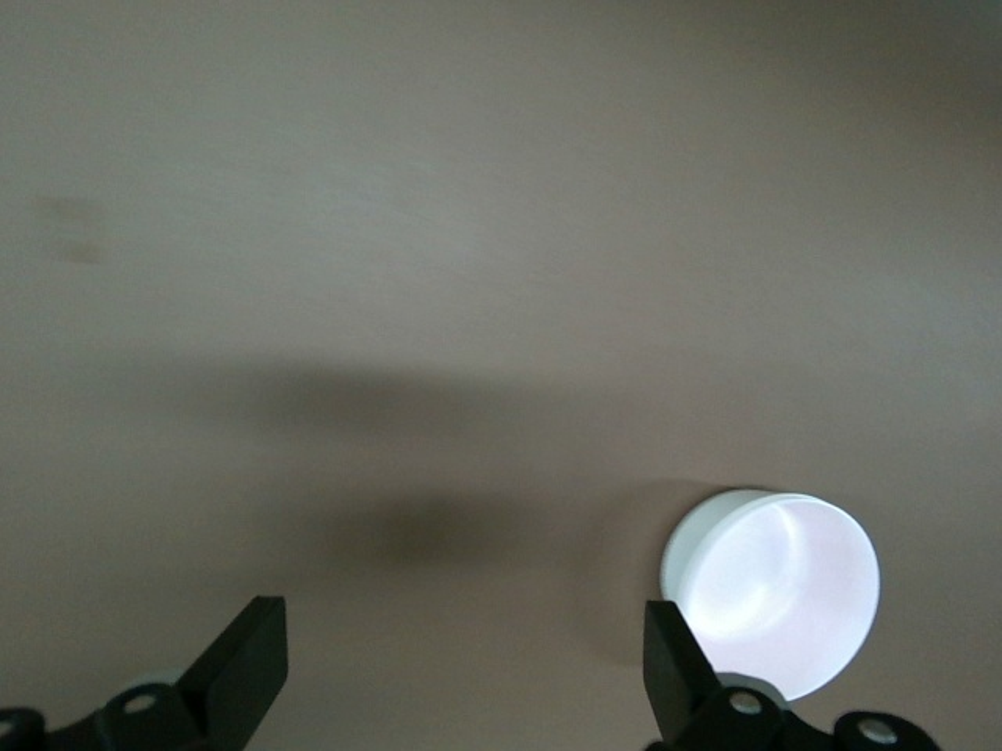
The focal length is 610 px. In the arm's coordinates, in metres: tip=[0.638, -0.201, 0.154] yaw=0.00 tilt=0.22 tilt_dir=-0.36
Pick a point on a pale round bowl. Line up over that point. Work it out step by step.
Pale round bowl: at (771, 590)
Where the gripper would land: (421, 448)
Error right in the picture ≈ 0.212 m
Error up in the picture ≈ -0.105 m
Picture right, in the arm's axes = (cos(yaw), sin(yaw)) = (cos(0.00), sin(0.00)) = (1.000, 0.000)
Picture up, in the arm's axes = (-sin(yaw), cos(yaw)) = (0.000, 1.000)
Move = error right × picture right + error up × picture up = 0.212 × (1.000, 0.000) + (-0.105) × (0.000, 1.000) = (0.212, -0.105) m
Target = tip + move = (0.638, -0.201) + (0.212, -0.105) = (0.850, -0.306) m
Length of the move = √(0.212² + (-0.105)²) = 0.237 m
Lined up to begin with (within 0.02 m)? 0.237 ≥ 0.02, so no
